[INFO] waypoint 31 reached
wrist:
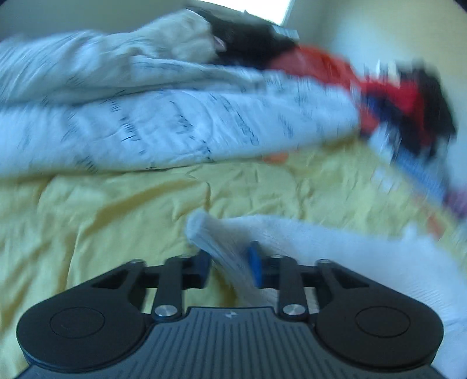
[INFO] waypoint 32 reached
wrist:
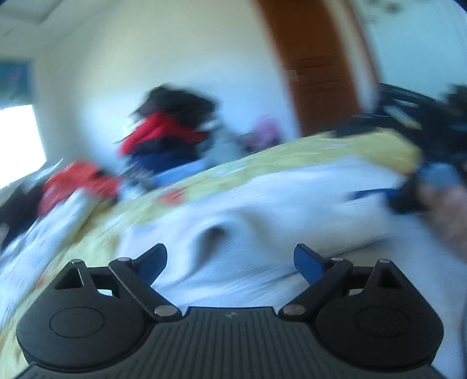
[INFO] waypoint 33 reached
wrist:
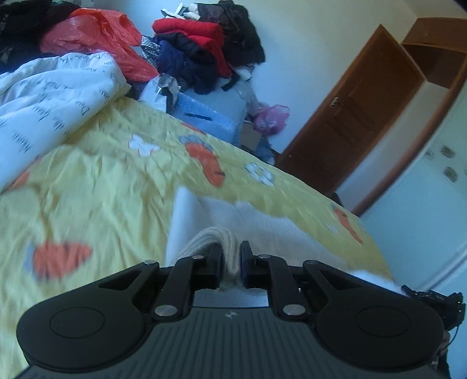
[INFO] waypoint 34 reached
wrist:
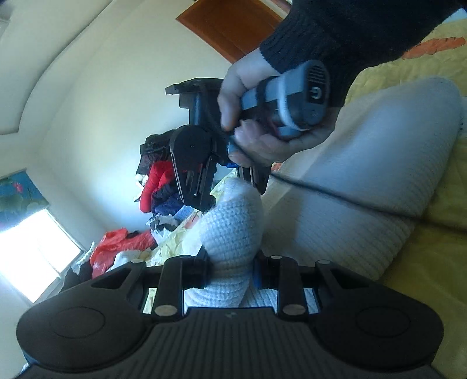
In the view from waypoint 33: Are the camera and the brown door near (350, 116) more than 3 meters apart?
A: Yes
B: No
B: No
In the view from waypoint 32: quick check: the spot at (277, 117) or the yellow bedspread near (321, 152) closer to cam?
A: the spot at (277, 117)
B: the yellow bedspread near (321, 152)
B: the yellow bedspread near (321, 152)
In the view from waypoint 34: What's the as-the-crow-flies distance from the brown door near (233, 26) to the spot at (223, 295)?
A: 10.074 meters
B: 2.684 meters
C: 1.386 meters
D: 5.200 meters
B: 2.684 meters
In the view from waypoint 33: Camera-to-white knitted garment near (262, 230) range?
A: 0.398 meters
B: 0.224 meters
A: 0.398 meters
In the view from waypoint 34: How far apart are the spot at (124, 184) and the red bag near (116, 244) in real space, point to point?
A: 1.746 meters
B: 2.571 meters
A: 1.746 meters
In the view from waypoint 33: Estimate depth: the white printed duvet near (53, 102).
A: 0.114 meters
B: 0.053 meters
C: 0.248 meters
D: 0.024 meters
C: 0.248 meters
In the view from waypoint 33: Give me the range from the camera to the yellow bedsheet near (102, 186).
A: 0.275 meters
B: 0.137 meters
A: 0.275 meters
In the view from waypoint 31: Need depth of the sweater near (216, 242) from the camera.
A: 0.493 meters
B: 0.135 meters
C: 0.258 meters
B: 0.135 meters
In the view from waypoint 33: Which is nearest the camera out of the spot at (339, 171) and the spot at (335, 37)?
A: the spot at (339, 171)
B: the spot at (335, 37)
B: the spot at (335, 37)
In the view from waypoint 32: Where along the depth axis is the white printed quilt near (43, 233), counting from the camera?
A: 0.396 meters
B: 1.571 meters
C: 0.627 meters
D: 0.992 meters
A: 0.396 meters
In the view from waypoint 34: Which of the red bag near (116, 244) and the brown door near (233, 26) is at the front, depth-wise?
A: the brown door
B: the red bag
B: the red bag
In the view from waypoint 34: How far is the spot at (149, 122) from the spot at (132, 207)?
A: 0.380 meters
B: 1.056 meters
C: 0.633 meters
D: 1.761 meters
B: 1.056 meters
